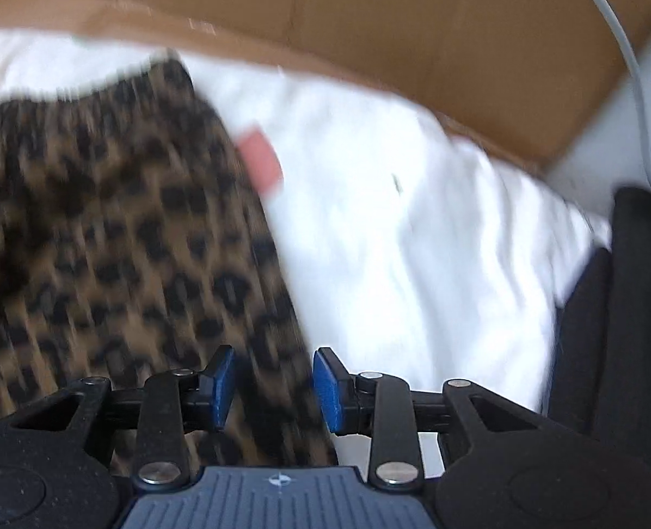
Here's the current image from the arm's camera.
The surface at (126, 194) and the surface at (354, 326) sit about 13 centimeters from each other.
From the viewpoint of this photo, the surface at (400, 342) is 19 centimeters away.
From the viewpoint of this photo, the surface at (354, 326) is 19 centimeters away.
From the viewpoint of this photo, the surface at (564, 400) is 18 centimeters away.
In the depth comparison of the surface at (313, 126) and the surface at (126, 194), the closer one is the surface at (126, 194).
